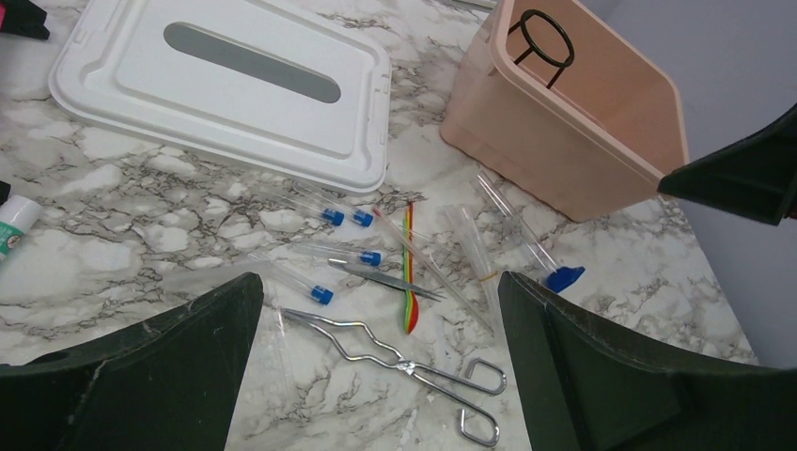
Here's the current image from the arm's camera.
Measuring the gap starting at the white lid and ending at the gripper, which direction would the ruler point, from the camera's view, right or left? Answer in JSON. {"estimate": "right"}
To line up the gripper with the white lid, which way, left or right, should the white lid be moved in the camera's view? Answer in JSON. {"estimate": "right"}
